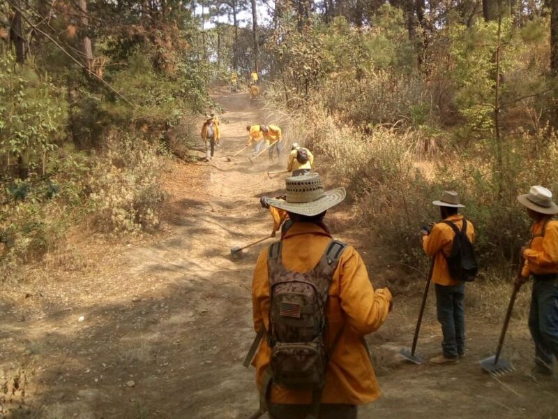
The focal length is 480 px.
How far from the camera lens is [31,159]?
30.2 feet

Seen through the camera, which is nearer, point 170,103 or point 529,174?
point 529,174

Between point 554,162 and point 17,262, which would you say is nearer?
point 554,162

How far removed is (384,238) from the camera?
7926mm

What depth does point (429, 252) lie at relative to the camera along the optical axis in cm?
461

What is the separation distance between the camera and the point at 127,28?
1130cm

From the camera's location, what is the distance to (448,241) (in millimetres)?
4508

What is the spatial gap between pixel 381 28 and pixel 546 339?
17358 mm

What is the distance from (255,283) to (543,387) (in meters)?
2.89

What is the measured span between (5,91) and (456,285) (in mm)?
7794

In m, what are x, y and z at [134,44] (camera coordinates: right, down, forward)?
(-4.18, -4.78, 13.94)

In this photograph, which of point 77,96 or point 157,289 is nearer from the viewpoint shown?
point 157,289

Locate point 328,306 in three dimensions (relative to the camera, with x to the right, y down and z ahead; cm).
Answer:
(23, 46, 229)

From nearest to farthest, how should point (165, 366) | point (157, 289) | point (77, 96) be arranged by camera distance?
point (165, 366)
point (157, 289)
point (77, 96)

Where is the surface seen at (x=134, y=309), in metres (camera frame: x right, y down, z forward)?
(-2.14, 1.48, 7.14)

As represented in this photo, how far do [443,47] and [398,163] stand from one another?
727 cm

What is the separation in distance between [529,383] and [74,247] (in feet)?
24.6

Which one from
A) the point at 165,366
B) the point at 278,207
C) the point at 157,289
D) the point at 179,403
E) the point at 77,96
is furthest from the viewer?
the point at 77,96

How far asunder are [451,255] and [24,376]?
443 centimetres

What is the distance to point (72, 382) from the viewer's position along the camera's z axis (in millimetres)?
5273

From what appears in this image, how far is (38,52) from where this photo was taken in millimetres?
10234

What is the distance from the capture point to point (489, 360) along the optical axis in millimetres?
4395

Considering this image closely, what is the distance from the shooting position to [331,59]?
16375 mm
